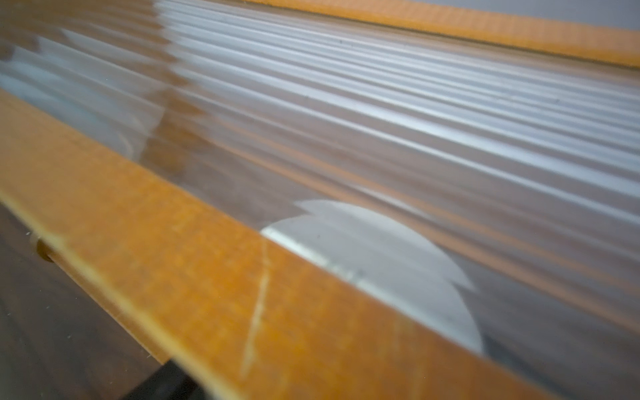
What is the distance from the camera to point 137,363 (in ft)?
0.55

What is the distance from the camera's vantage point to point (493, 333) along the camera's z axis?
3.97 inches

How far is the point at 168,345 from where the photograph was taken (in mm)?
71

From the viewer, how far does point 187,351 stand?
8.8 cm

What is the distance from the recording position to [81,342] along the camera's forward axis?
6.89 inches

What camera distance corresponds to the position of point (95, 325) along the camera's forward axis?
182 mm
